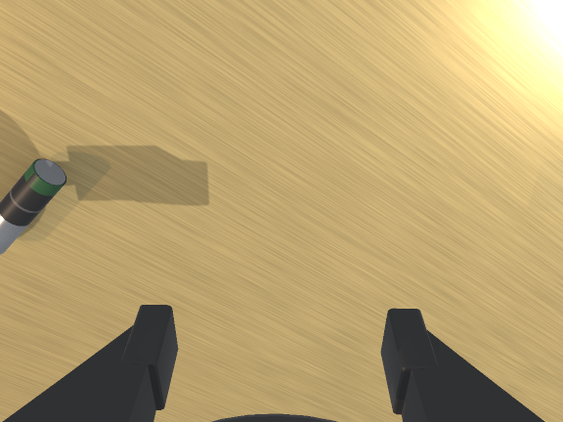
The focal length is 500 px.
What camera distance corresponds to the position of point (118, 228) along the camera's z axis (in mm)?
225

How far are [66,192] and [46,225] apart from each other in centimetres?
2.1

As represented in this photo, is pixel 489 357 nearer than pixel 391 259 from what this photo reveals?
No

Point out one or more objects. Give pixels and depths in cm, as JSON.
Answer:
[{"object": "battery", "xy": [20, 206], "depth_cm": 20.1}]

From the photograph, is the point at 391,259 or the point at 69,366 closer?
the point at 391,259

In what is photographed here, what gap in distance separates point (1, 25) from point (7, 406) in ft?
0.75

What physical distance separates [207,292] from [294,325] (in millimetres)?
49

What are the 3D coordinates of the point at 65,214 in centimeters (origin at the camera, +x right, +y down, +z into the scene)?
(-9.5, 0.2, 22.1)

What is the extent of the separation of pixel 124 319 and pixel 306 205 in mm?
115

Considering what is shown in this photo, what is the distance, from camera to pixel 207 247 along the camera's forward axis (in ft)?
0.76

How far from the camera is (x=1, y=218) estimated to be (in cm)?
20.5

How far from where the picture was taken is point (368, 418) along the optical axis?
308 millimetres

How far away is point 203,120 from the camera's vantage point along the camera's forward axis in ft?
0.65

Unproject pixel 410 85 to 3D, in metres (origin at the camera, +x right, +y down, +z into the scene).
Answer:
(0.048, -0.047, 0.191)

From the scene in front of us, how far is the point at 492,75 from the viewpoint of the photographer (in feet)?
0.62

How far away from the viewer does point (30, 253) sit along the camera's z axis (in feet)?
0.76

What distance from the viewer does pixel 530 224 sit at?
0.23 meters

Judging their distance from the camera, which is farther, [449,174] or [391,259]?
[391,259]
